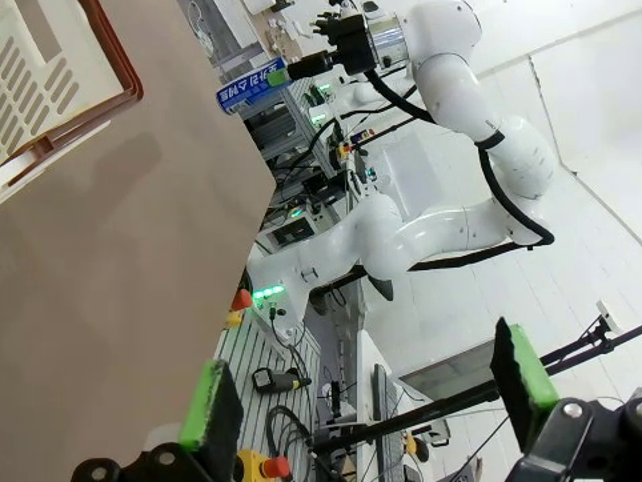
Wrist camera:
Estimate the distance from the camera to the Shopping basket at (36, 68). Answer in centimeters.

33.2 centimetres from the camera.

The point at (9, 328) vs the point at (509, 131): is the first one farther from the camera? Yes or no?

no

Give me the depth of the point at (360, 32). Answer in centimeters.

Roughly 70.8 centimetres.

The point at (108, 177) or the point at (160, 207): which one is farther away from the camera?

The more distant is the point at (160, 207).

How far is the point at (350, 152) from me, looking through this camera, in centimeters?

I'd say 315.5 centimetres.

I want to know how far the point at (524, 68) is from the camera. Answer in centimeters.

It's 408.1 centimetres away.

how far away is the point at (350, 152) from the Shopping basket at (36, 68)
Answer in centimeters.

The distance is about 289.0 centimetres.

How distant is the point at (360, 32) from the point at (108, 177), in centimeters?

It's about 43.4 centimetres.

